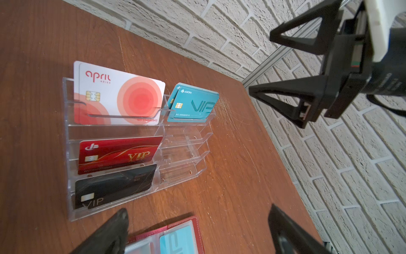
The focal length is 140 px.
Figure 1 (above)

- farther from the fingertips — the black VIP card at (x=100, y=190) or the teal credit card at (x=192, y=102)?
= teal credit card
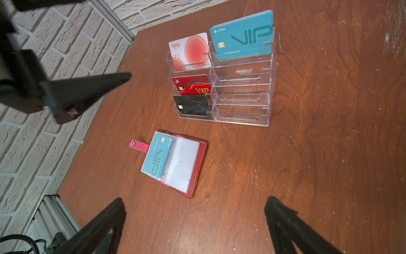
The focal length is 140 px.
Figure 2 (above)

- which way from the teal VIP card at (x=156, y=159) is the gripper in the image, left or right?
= right
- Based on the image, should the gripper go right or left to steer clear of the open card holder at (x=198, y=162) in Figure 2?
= left
